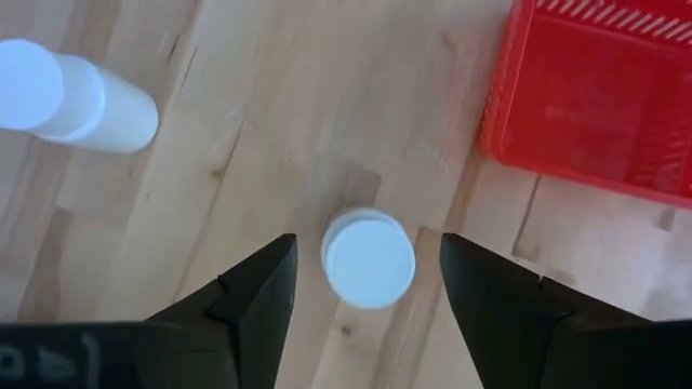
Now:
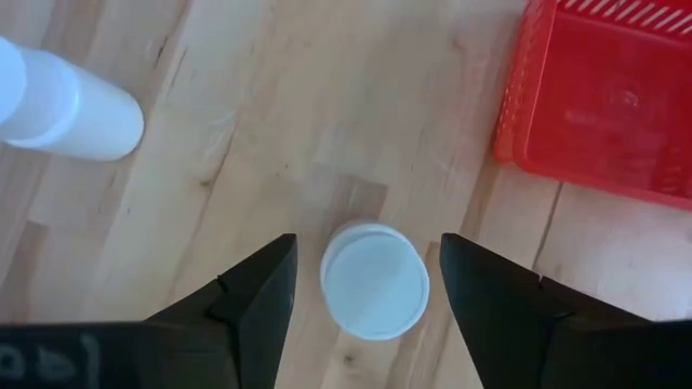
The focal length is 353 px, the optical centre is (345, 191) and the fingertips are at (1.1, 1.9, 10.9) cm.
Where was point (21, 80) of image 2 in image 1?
[58, 85]
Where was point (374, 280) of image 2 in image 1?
[368, 257]
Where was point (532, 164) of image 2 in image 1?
[509, 158]
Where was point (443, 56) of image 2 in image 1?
[434, 54]
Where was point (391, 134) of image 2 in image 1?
[386, 127]
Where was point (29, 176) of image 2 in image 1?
[55, 167]
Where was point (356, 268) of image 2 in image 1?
[353, 247]
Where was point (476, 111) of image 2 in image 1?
[463, 106]
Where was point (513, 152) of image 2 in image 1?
[491, 147]
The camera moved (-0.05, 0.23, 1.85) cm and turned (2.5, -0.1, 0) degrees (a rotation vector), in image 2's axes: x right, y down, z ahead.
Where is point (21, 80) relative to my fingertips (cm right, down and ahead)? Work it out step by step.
Same point in image 1: (58, 85)
Lens distortion: small
With the camera's turn undone = (58, 85) rotated by (-2.5, 0.1, 0) degrees = (62, 102)
Disparity in x = 62 − 21 = 41 px
Pixels from centre = 62 − 345 = -283 px
Depth = (focal length × move right − pixels from centre × move ahead) ÷ disparity = (353 × (-0.05) − (-283) × 1.85) ÷ 41 = (-17.65 − (-523.55)) ÷ 41 = 505.9 ÷ 41 = 12.3 cm
Right of the camera = (x − centre x) × depth ÷ focal length = (21 − 345) × 12.3 ÷ 353 = -11.3 cm
Down from the camera = (y − centre y) × depth ÷ focal length = (80 − 191) × 12.3 ÷ 353 = -3.9 cm
From the fingertips = (right, down, depth) − fingertips = (-11.3, -3.9, 12.3) − (1.1, 1.9, 10.9) = (-12.4, -5.8, 1.4) cm
Would the fingertips close on that exact spot? no
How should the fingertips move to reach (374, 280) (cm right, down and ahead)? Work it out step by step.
Same point in image 1: (368, 257)
Lens distortion: small
With the camera's turn undone = (368, 257) rotated by (-2.5, 0.1, 0) degrees = (369, 273)
Disparity in y = 273 − 280 = -7 px, too small to triangulate
Estimated depth ≈ 11.5 cm
Right of the camera = (x − centre x) × depth ÷ focal length = (374 − 345) × 11.5 ÷ 353 = 0.9 cm
Down from the camera = (y − centre y) × depth ÷ focal length = (280 − 191) × 11.5 ÷ 353 = 2.9 cm
From the fingertips = (right, down, depth) − fingertips = (0.9, 2.9, 11.5) − (1.1, 1.9, 10.9) = (-0.2, 1.0, 0.6) cm
Would the fingertips close on that exact spot? maybe
